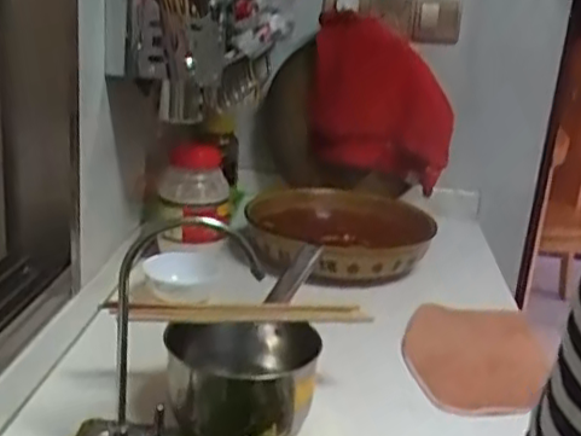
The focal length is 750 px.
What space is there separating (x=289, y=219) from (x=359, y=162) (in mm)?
163

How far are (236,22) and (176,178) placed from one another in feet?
0.79

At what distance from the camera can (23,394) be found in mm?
794

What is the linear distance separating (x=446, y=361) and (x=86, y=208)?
0.49 meters

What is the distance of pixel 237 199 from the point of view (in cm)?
140.0

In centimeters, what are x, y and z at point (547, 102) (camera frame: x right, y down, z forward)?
(50.4, -22.7, 149.3)

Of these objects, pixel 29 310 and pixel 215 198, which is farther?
pixel 215 198

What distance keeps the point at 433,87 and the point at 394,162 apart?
0.17 m

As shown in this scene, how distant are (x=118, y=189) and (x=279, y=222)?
13.53 inches

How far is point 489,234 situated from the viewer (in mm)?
1481

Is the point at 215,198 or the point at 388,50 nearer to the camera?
the point at 215,198

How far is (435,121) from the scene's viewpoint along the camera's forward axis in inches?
54.93

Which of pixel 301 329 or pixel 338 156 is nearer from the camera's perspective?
pixel 301 329

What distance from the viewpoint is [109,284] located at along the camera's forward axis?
1.05 meters

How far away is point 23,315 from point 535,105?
1078mm

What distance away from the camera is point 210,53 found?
986 mm

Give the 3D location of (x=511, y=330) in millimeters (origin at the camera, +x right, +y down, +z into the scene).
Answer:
(300, 153, 1028)

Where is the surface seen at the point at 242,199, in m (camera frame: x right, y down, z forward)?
(-0.092, -0.034, 1.418)

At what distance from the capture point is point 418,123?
1.38m

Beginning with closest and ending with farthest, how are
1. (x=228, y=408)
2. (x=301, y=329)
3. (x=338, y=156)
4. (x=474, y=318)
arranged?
(x=228, y=408) → (x=301, y=329) → (x=474, y=318) → (x=338, y=156)

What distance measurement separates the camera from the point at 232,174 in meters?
1.52

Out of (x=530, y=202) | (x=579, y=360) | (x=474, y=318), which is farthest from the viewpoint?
(x=530, y=202)

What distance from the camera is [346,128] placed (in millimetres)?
1359
